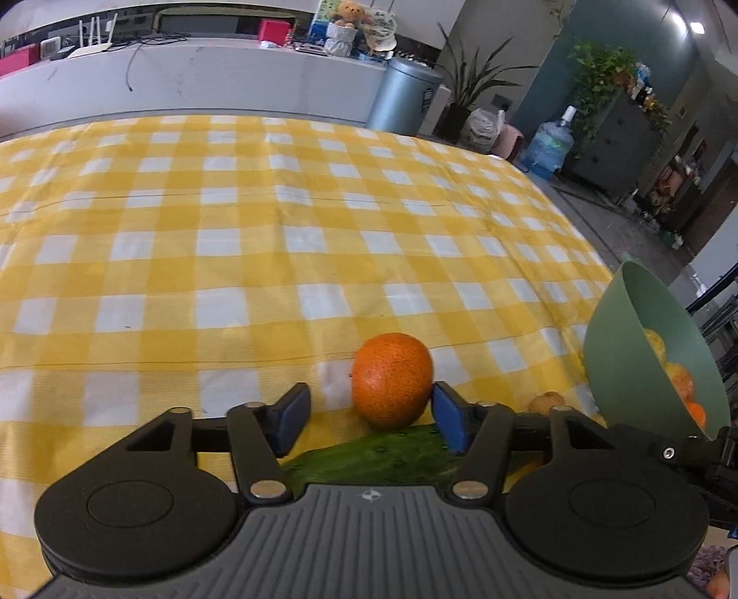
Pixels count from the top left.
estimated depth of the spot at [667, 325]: 27.1 centimeters
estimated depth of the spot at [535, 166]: 206.3 centimeters
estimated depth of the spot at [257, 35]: 119.4 centimeters
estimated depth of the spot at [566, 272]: 35.5 centimeters
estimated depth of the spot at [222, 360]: 16.4 centimeters
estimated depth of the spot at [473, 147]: 187.2 centimeters
